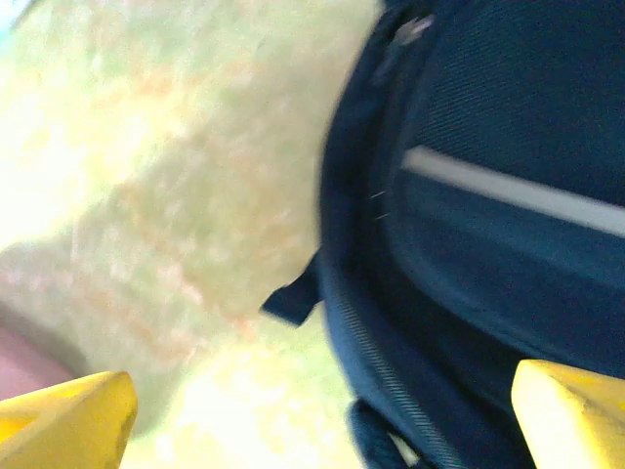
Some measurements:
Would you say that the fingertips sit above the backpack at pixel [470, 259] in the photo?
no

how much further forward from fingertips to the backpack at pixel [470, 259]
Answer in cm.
7.6

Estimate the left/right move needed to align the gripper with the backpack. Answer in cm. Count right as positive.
6.5

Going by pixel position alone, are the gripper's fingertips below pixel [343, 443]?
no

